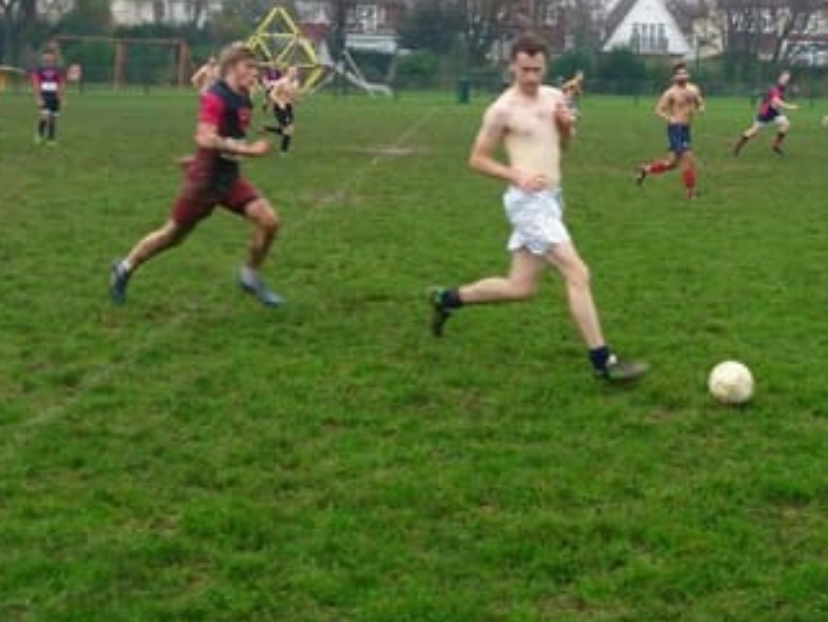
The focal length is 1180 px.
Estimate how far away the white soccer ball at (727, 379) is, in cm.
645.7
